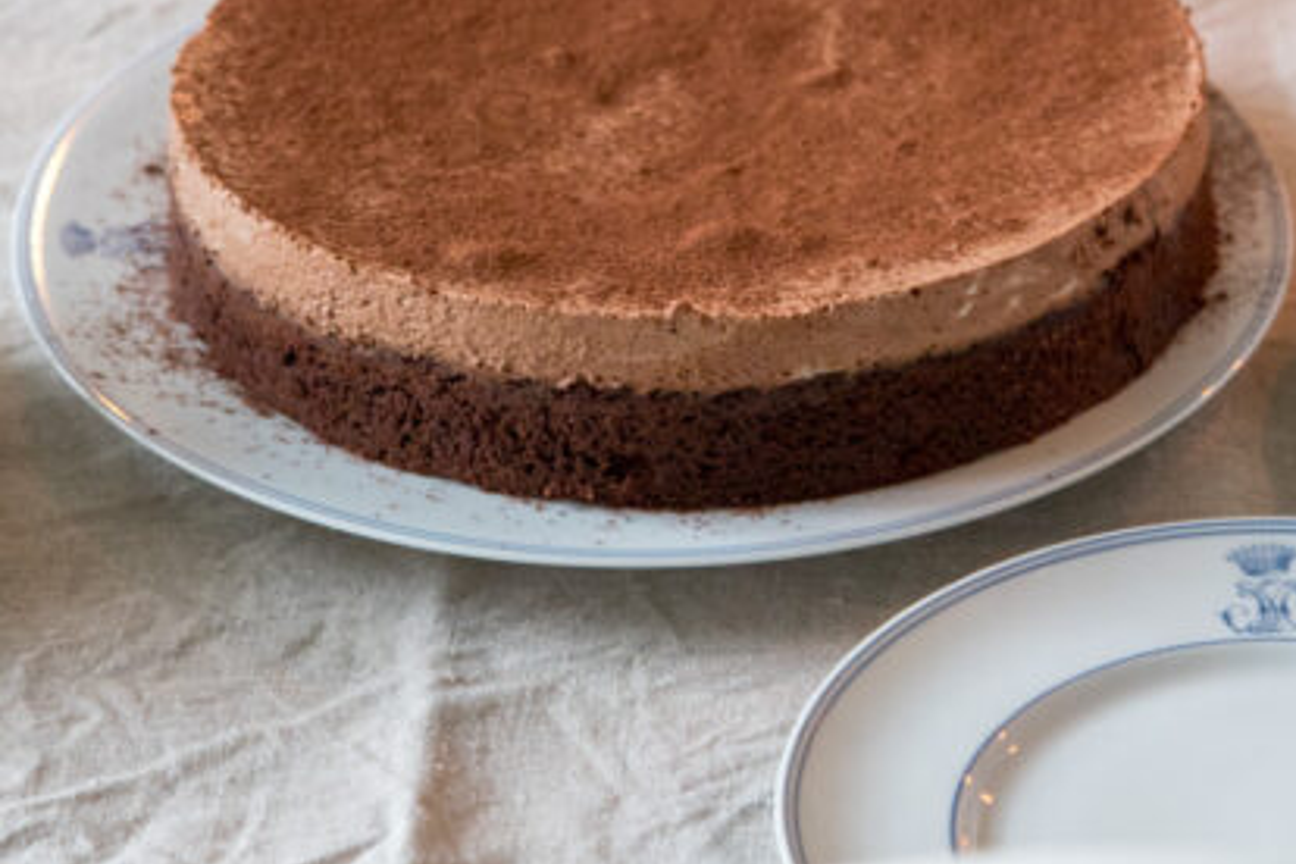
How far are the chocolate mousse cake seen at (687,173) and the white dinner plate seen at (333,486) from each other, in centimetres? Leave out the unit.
10
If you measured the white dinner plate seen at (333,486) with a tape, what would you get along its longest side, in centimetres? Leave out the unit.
26
